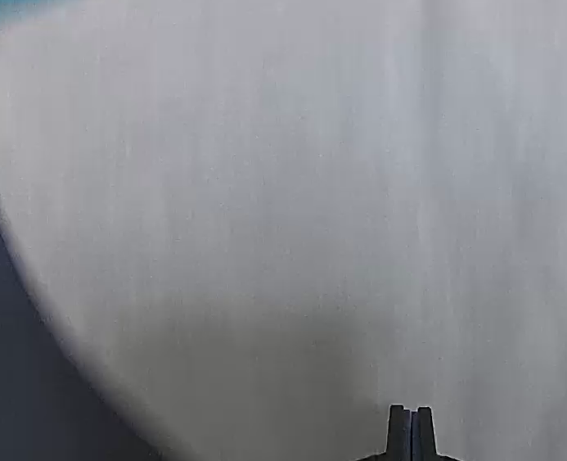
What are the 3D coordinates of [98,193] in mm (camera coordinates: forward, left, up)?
(196, 76, 16)

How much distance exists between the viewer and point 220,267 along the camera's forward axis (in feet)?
0.581

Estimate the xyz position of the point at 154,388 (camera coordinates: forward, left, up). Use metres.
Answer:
(0.165, 0.047, -0.052)

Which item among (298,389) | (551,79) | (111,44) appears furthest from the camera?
(111,44)

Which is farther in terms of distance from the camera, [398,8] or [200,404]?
[398,8]

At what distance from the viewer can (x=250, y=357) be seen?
165mm

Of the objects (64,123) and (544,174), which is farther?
(64,123)

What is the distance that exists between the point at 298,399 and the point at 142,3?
21.4cm

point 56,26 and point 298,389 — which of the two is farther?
point 56,26

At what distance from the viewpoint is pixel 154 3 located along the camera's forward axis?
0.244 meters

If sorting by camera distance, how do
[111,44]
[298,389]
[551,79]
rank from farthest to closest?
[111,44], [551,79], [298,389]

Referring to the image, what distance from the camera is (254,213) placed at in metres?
0.184

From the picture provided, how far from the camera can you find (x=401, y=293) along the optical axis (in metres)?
0.165

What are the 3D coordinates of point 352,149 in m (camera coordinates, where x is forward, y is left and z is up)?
(0.190, -0.025, 0.031)

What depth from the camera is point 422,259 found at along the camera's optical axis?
16.8cm

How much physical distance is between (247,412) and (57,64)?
0.647ft

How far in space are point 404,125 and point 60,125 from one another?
6.04 inches

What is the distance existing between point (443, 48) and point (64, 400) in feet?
0.686

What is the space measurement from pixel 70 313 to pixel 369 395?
11.5cm

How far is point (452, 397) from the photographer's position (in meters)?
0.151

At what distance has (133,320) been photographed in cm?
17.4

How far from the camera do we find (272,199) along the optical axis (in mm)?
185

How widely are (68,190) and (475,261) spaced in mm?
164
